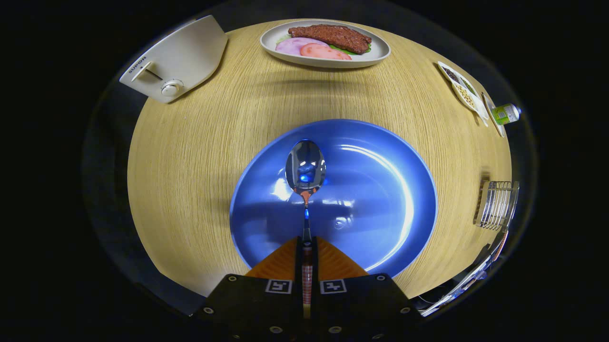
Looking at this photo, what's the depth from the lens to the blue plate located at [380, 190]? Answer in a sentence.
The blue plate located at [380, 190] lies at roughly 14 cm from the camera.
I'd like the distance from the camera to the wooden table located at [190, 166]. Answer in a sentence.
The estimated depth of the wooden table located at [190, 166] from the camera is 16 cm.
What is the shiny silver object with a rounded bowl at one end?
It is a metal spoon.
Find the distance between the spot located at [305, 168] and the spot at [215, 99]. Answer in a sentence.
The spot located at [305, 168] and the spot at [215, 99] sit about 17 cm from each other.
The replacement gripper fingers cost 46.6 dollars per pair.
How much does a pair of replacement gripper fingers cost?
A pair of replacement gripper fingers costs 46.6 dollars.
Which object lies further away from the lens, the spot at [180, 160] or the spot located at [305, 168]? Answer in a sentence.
Checking the spot at [180, 160] against the spot located at [305, 168], the farther from the camera turns out to be the spot at [180, 160].
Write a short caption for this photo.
A robot gripper holds a utensil above a blue dish on a wooden table, with food and a small appliance nearby.
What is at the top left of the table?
A white toaster-like appliance
